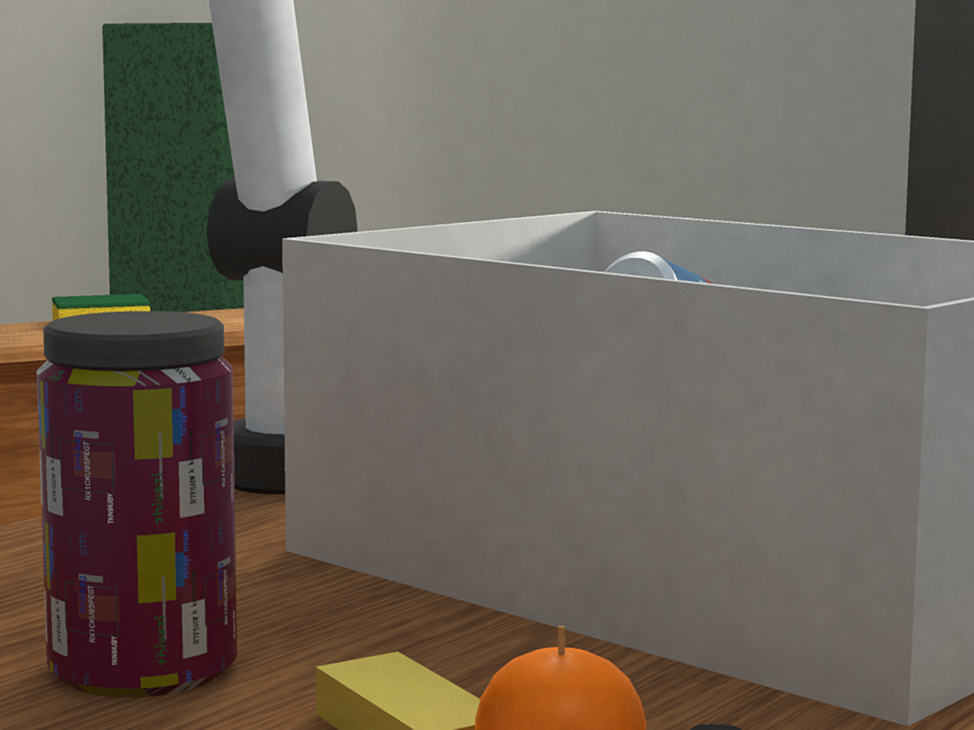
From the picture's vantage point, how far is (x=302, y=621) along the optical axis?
2.831ft

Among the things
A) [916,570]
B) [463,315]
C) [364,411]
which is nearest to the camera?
[916,570]

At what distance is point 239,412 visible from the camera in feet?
7.68

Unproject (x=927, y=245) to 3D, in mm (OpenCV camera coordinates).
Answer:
(239, -65, 987)

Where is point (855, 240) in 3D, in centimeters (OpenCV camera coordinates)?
(20.6, -7.0, 101.7)

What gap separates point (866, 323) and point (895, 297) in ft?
0.95

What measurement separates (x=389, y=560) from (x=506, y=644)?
11.9 centimetres

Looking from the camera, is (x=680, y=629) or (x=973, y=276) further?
(x=973, y=276)

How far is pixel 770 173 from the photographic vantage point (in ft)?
13.60

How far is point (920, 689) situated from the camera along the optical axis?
73.7cm

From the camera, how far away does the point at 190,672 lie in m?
0.76

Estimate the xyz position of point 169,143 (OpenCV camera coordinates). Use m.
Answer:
(-0.571, -0.398, 3.267)

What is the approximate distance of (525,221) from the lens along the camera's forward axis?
109.3cm

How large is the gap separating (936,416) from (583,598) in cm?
20.2

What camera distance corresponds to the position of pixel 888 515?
0.73 m

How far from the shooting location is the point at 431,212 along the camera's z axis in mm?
3727

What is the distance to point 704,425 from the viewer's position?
2.573 ft

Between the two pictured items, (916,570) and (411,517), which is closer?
(916,570)

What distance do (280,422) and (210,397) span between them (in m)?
0.37

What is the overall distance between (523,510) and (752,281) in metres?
0.27

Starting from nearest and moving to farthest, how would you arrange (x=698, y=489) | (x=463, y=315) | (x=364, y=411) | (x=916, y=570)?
(x=916, y=570) → (x=698, y=489) → (x=463, y=315) → (x=364, y=411)

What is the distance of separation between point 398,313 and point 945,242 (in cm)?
30.3

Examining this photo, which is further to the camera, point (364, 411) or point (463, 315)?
point (364, 411)
